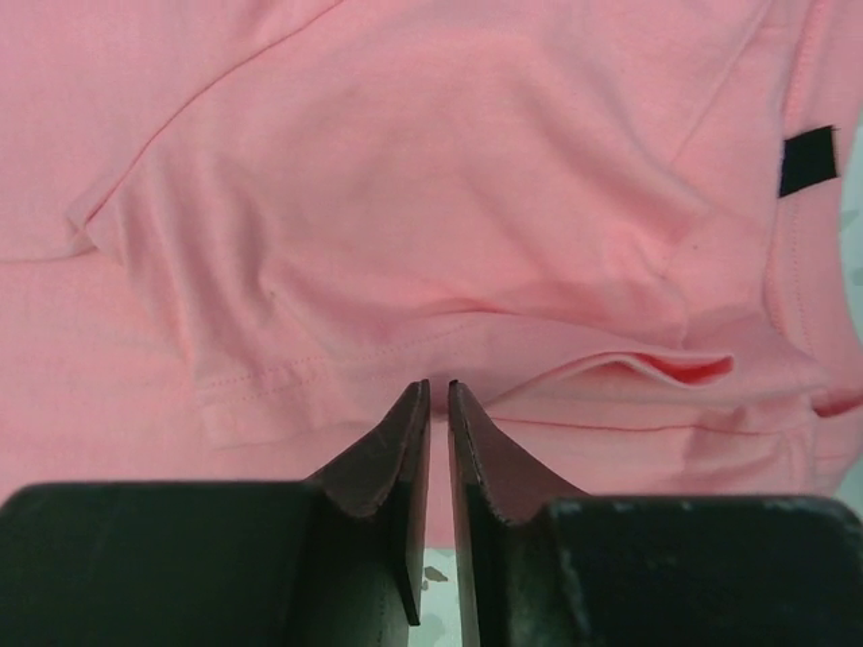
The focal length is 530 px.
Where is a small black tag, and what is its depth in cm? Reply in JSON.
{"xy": [811, 155], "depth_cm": 15.4}
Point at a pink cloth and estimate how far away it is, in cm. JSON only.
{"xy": [345, 201], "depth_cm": 16.0}
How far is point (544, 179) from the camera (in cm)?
15.6
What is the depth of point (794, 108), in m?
0.153
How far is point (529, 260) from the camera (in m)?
0.166
